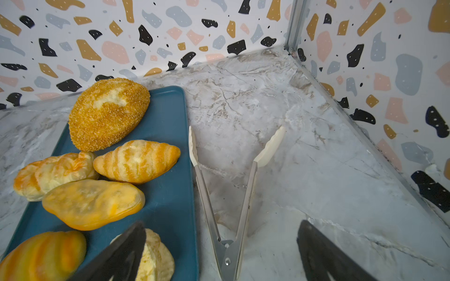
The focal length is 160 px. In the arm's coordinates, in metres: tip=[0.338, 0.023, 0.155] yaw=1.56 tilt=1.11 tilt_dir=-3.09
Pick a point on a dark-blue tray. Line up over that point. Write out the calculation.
Dark-blue tray: at (166, 215)
Where the gripper would land: (230, 244)
Gap right in the image ≈ -0.095 m
Gap up in the image ≈ 0.039 m
Image right, in the arm's axes = (cos(yaw), sin(yaw)) = (cos(1.56), sin(1.56)) = (0.011, 1.000)
Image up, in the arm's axes = (-sin(yaw), cos(yaw)) = (-1.000, 0.011)
Move = gap right * image right + gap up * image up = -0.095 * (0.011, 1.000) + 0.039 * (-1.000, 0.011) = (-0.040, -0.095) m
Goal = tip + move = (0.338, 0.023) + (-0.040, -0.095) = (0.298, -0.072) m
Length of the move = sqrt((-0.040)^2 + (-0.095)^2) = 0.103 m
Already lined up (within 0.02 m)? 0.103 >= 0.02, so no
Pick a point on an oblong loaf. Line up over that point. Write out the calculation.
Oblong loaf: at (139, 160)
Where the gripper would land: (230, 244)
Gap right in the image ≈ -0.133 m
Gap up in the image ≈ 0.104 m
Image right, in the arm's axes = (cos(yaw), sin(yaw)) = (cos(1.56), sin(1.56)) = (0.011, 1.000)
Image up, in the arm's axes = (-sin(yaw), cos(yaw)) = (-1.000, 0.011)
Move = gap right * image right + gap up * image up = -0.133 * (0.011, 1.000) + 0.104 * (-1.000, 0.011) = (-0.105, -0.132) m
Goal = tip + move = (0.338, 0.023) + (-0.105, -0.132) = (0.233, -0.109) m
Length of the move = sqrt((-0.105)^2 + (-0.132)^2) = 0.169 m
Already lined up (within 0.02 m)? 0.169 >= 0.02, so no
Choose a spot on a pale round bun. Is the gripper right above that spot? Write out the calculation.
Pale round bun: at (110, 107)
Where the gripper would land: (230, 244)
Gap right in the image ≈ -0.197 m
Gap up in the image ≈ 0.188 m
Image right, in the arm's axes = (cos(yaw), sin(yaw)) = (cos(1.56), sin(1.56)) = (0.011, 1.000)
Image up, in the arm's axes = (-sin(yaw), cos(yaw)) = (-1.000, 0.011)
Move = gap right * image right + gap up * image up = -0.197 * (0.011, 1.000) + 0.188 * (-1.000, 0.011) = (-0.190, -0.195) m
Goal = tip + move = (0.338, 0.023) + (-0.190, -0.195) = (0.148, -0.172) m
Length of the move = sqrt((-0.190)^2 + (-0.195)^2) = 0.272 m
Lined up (within 0.02 m)? 0.272 >= 0.02, so no
